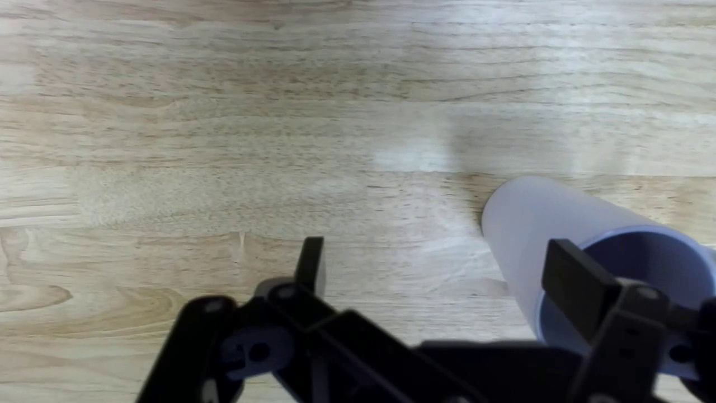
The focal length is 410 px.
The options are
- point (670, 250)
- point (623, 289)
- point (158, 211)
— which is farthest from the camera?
point (158, 211)

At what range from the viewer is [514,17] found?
0.892 ft

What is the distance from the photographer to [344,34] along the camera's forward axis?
27.8 cm

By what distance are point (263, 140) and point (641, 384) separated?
0.883 ft

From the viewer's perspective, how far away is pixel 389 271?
12.97 inches

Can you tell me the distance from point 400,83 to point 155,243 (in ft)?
0.747

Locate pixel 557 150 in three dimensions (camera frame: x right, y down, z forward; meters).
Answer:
(0.143, -0.039, 0.297)

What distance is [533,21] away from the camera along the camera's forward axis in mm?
272

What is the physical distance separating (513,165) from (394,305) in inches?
5.71

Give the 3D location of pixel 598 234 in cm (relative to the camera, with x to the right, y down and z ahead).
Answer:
(10.6, 1.4, 18.3)

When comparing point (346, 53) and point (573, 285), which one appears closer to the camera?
point (573, 285)

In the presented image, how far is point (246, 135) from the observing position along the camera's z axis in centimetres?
30.0

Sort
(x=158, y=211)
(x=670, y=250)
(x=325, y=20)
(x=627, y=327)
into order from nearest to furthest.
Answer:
(x=627, y=327) < (x=670, y=250) < (x=325, y=20) < (x=158, y=211)

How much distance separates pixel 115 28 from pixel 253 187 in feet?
0.464

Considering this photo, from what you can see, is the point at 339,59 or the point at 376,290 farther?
the point at 376,290

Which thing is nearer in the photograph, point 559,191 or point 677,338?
point 677,338

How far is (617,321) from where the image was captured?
3.76 inches

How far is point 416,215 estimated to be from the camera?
314 mm

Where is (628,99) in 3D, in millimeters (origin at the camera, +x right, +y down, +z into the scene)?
(186, -73, 285)

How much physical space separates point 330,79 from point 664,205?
26.4 cm

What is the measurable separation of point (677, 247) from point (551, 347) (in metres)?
0.144

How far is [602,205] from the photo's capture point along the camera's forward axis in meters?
0.220

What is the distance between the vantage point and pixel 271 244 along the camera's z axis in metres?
0.325
